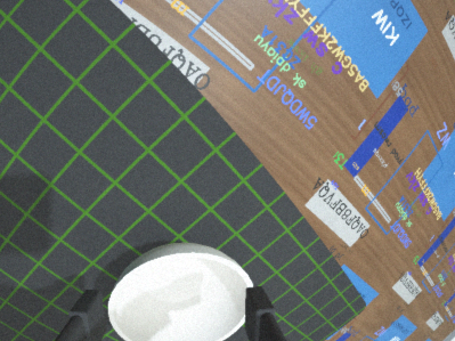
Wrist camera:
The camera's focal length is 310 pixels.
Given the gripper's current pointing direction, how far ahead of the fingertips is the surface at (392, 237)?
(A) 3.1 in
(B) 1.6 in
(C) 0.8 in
A
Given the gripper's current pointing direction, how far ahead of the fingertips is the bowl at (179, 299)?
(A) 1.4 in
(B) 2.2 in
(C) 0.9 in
B
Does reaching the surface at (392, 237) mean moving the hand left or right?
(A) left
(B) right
B
